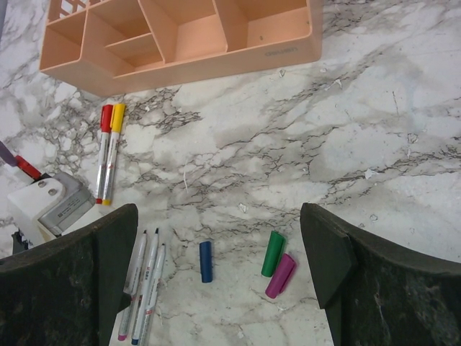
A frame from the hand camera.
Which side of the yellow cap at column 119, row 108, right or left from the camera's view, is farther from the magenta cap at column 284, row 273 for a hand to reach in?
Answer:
left
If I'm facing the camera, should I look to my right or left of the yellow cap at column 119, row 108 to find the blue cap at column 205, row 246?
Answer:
left
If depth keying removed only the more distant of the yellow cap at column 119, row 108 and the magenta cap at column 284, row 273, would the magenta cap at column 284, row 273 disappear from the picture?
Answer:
no
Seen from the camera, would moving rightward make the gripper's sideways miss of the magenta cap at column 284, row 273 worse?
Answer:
no
